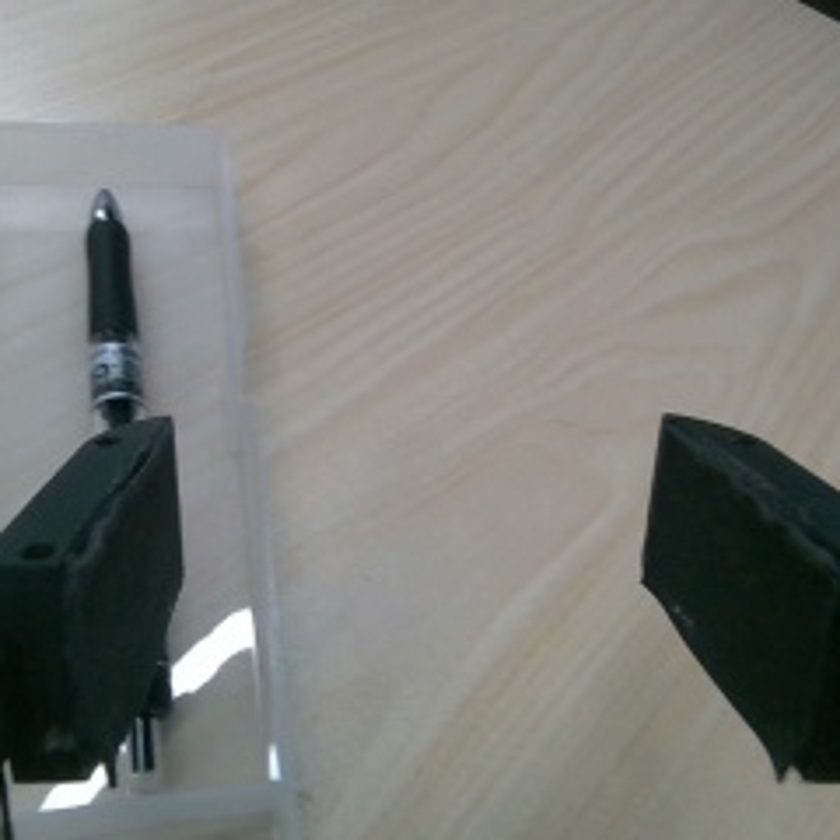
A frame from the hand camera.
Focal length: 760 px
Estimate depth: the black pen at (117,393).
0.173m, roughly.
